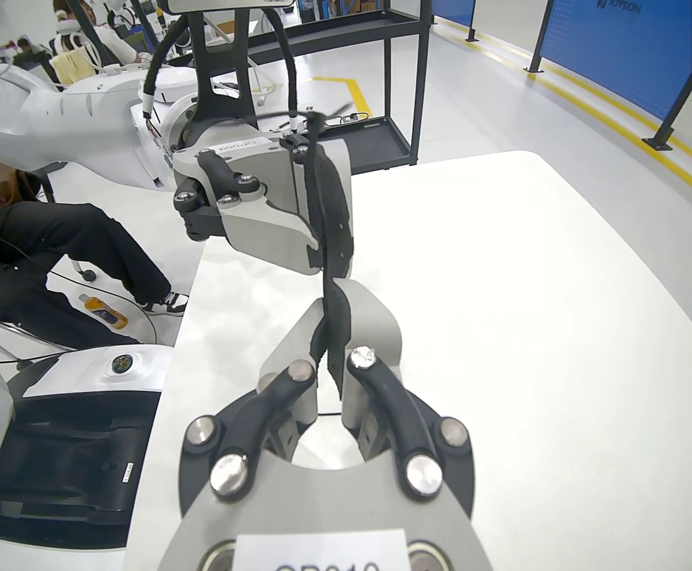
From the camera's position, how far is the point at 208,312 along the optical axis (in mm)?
348

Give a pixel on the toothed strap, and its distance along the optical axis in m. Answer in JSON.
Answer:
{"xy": [314, 184], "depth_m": 0.099}

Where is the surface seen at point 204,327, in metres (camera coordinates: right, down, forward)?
(-0.165, 0.053, 0.336)

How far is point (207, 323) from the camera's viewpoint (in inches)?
13.35

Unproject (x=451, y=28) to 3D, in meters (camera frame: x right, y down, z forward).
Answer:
(1.607, -3.478, 3.076)

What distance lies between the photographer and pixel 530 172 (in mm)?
395

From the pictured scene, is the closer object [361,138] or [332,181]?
[332,181]

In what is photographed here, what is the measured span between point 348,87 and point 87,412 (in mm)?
2740

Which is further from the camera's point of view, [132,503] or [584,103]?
[584,103]

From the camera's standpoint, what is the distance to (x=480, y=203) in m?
0.374

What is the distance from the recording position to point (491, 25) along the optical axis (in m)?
2.358

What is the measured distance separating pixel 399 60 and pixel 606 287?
125.62 inches

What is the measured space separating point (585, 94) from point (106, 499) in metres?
3.227

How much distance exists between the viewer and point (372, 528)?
52mm

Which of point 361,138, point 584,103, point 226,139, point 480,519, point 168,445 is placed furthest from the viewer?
point 584,103

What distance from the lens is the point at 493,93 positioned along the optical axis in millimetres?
1801

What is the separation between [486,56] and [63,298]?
11.996 feet

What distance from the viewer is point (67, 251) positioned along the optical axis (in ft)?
2.559
